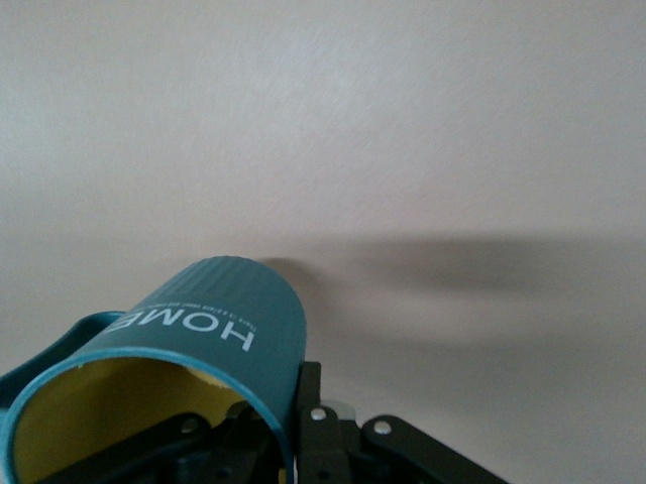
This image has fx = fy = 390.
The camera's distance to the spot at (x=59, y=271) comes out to 26 cm.
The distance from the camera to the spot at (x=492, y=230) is 21 cm.
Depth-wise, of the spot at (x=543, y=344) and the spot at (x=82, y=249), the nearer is the spot at (x=543, y=344).
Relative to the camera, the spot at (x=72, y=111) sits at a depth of 23 cm.
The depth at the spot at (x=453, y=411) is 23 cm.
